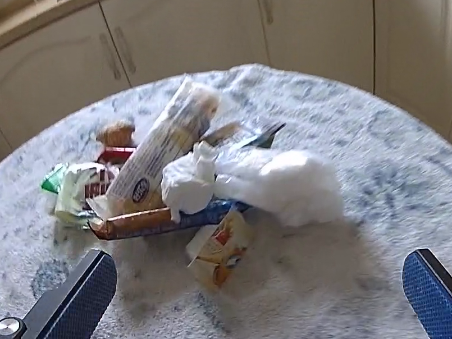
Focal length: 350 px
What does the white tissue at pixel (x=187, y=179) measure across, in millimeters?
34 millimeters
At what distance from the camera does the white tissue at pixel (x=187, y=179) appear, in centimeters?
18.5 centimeters
